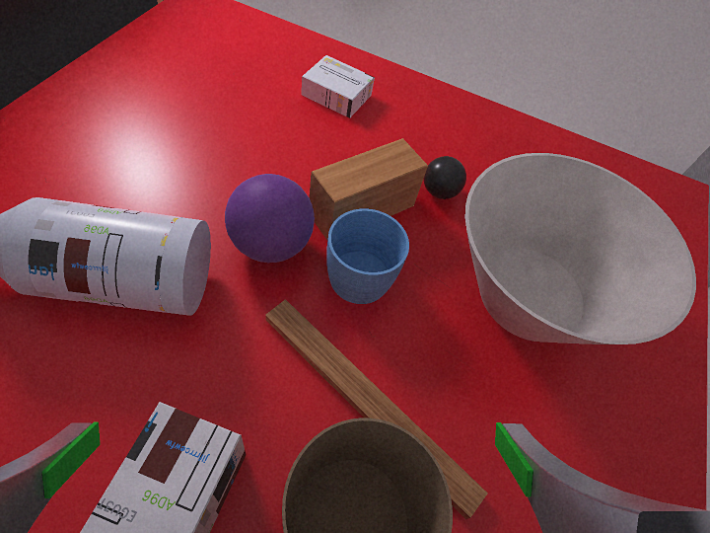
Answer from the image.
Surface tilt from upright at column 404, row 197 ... 0 degrees
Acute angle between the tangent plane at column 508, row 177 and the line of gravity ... 25 degrees
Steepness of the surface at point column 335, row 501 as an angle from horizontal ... 0 degrees
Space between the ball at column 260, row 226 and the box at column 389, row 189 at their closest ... 10 millimeters
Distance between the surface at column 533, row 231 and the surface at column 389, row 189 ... 135 millimeters
